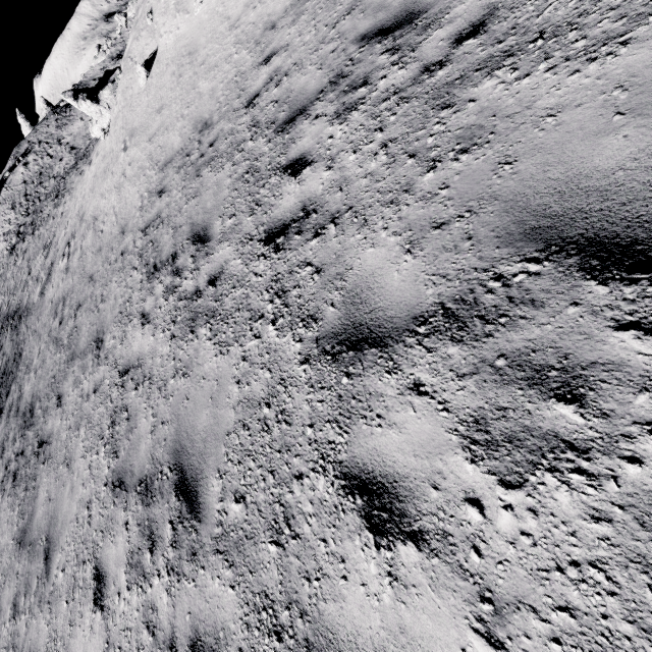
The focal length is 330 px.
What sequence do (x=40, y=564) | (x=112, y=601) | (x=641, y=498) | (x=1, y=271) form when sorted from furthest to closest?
(x=1, y=271) > (x=40, y=564) > (x=112, y=601) > (x=641, y=498)

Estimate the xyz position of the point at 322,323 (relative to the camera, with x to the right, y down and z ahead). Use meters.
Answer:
(-0.03, -0.02, 2.98)

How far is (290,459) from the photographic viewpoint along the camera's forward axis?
2.68 meters

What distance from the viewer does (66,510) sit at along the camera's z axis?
5504 mm

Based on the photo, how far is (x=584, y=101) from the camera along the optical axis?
2047mm

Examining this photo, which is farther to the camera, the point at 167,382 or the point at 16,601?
the point at 16,601

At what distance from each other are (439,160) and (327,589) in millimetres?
3260

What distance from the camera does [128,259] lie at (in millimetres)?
8398

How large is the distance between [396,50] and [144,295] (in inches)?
237

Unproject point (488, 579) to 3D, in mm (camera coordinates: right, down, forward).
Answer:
(766, 1193, 1536)

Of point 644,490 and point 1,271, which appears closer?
point 644,490

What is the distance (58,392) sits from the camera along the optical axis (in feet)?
27.4

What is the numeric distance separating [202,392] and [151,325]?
2.71 metres

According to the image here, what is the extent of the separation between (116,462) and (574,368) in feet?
18.8

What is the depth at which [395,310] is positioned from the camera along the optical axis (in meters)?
2.45

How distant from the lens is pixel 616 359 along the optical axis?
149 centimetres

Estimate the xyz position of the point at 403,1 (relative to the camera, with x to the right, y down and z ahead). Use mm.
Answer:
(950, -3954, 3973)

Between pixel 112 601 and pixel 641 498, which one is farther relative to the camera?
pixel 112 601

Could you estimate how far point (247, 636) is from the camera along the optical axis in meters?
2.34

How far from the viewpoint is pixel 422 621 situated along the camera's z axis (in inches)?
65.4

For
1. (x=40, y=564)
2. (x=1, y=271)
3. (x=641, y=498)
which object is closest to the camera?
(x=641, y=498)

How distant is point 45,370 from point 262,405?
1045cm

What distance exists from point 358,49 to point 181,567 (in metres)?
6.34
